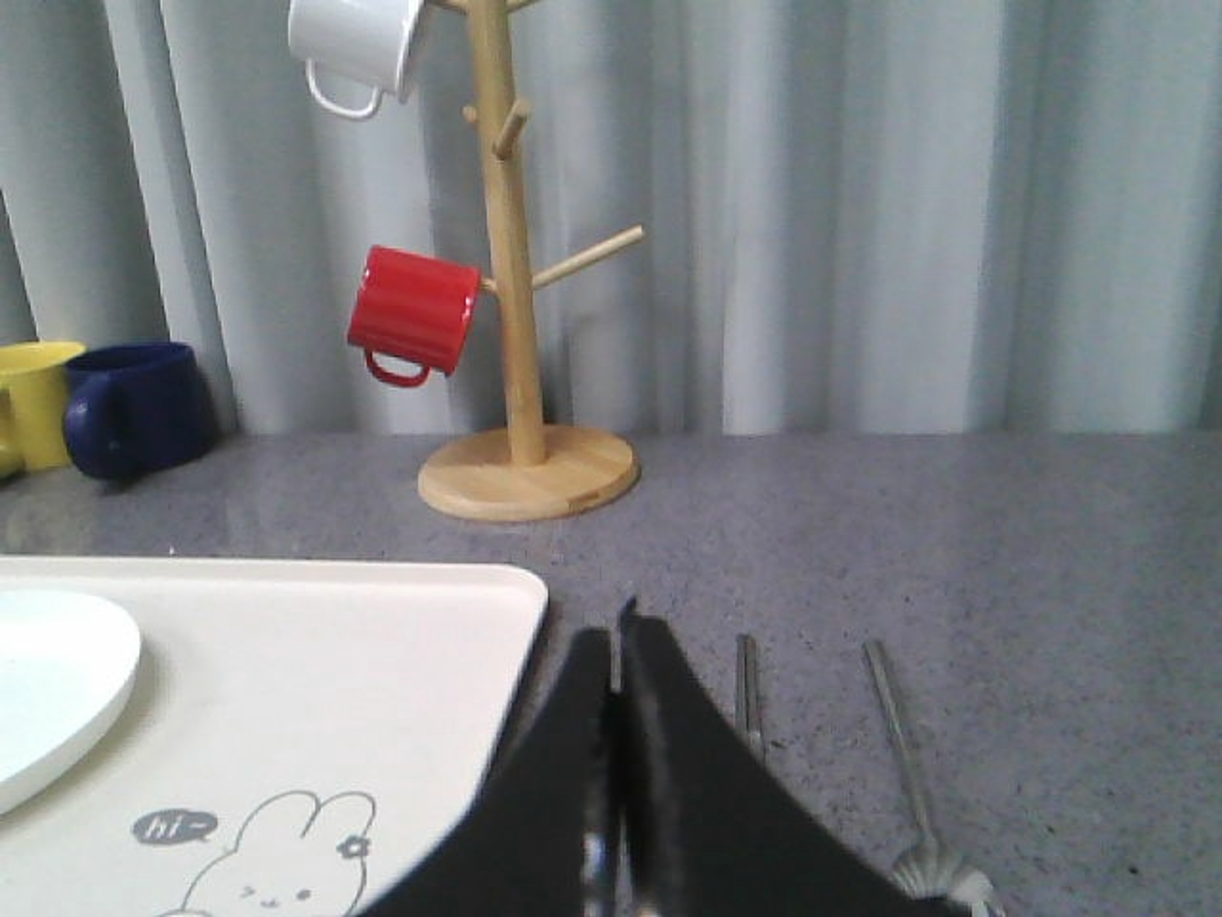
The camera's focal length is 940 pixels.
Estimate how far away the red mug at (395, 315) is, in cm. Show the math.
Physical size ~ 6.6 cm
Endpoints: (356, 306), (467, 334)
Size in the image = sqrt((467 - 356)**2 + (334 - 306)**2) = 114 px
Depth = focal length * physical size / size in the image = 940 * 6.6 / 114 = 54.4 cm
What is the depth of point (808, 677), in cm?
42.1
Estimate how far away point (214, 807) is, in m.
0.359
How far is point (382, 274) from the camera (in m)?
0.547
